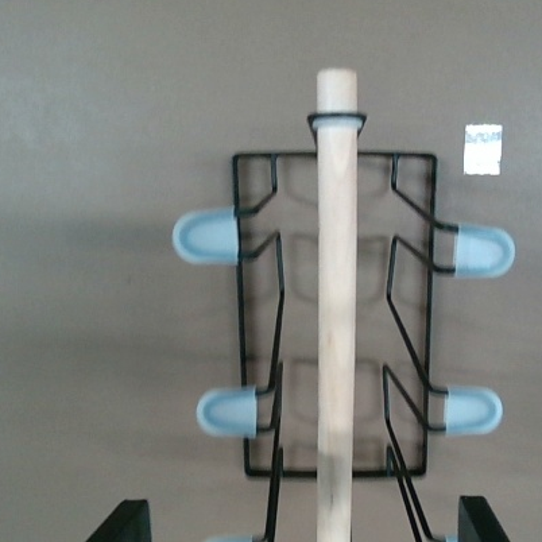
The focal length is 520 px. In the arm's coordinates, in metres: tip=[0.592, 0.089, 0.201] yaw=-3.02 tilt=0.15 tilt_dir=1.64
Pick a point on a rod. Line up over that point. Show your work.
Rod: pixel (337, 82)
Going straight down, the gripper lands at: (312, 458)
Gap right in the picture ≈ 0.013 m
Gap up in the picture ≈ 0.130 m
Picture right, in the arm's axes = (cos(yaw), sin(yaw)) = (cos(-3.02), sin(-3.02)) = (-0.993, -0.121)
Picture up, in the arm's axes = (-sin(yaw), cos(yaw)) = (0.121, -0.993)
Move = gap right * picture right + gap up * picture up = 0.013 * (-0.993, -0.121) + 0.130 * (0.121, -0.993) = (0.003, -0.131) m
Target = tip + move = (0.592, 0.089) + (0.003, -0.131) = (0.595, -0.042) m
Distance to move = sqrt(0.003^2 + (-0.131)^2) = 0.131 m
Already lined up (within 0.02 m)? 0.131 >= 0.02, so no
